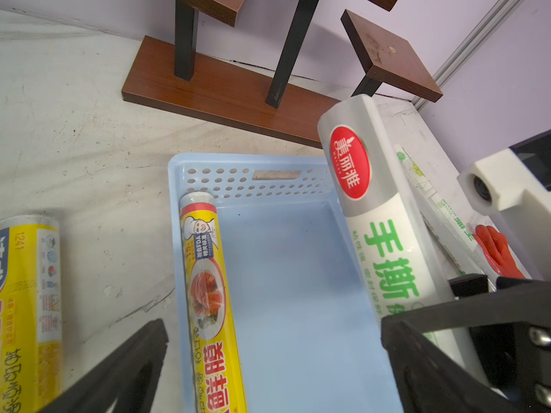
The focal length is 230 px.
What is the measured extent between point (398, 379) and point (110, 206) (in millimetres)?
305

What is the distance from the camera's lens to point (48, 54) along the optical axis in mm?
345

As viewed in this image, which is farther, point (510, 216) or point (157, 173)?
point (157, 173)

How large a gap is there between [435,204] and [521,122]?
35.3 centimetres

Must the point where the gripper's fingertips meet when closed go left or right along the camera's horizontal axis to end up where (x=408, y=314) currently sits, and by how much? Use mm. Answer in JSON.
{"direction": "right", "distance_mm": 71}

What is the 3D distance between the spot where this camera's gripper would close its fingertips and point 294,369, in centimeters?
19.2

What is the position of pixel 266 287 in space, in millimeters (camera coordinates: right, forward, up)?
(-11, 282, -92)

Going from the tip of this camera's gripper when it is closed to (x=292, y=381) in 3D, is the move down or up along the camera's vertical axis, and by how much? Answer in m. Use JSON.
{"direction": "down", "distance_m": 0.121}

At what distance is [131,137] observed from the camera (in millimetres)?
324

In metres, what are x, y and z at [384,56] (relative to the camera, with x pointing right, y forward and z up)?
(0.168, 0.348, 0.215)

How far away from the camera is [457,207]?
20.71 inches

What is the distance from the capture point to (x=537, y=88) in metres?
0.505

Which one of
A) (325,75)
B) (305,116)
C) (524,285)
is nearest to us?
(524,285)

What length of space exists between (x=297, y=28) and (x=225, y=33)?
0.177 m

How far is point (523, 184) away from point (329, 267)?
0.226 meters

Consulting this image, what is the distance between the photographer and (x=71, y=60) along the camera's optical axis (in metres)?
0.354

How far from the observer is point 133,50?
0.409m

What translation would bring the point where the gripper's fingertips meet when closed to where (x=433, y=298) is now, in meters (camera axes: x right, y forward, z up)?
(0.090, 0.038, -0.001)

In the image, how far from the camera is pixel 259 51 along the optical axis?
0.484m

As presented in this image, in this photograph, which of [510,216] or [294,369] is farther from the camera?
[294,369]

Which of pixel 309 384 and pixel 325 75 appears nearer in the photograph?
pixel 309 384

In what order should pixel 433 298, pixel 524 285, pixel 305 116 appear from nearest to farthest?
pixel 524 285
pixel 433 298
pixel 305 116

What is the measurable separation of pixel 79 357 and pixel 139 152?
22.1 centimetres

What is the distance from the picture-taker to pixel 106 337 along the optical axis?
21.6cm

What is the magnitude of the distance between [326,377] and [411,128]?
0.635 metres

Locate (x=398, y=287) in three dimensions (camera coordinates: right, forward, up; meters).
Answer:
(0.076, 0.142, -0.046)

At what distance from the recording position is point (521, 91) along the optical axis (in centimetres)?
52.6
